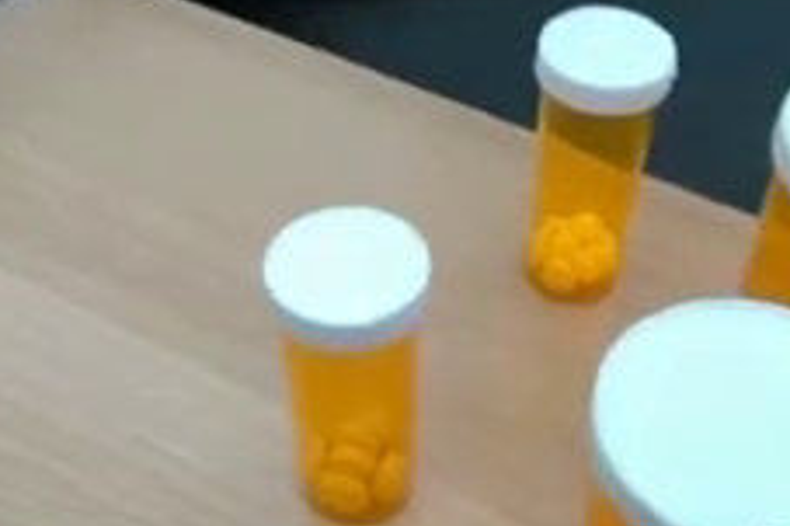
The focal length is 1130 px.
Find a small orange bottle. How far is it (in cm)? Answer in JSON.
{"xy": [349, 259], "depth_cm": 17.9}
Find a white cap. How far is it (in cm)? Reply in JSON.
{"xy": [760, 444], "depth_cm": 15.1}
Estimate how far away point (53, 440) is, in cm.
22.9
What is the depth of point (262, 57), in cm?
31.1
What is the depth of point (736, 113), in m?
0.53
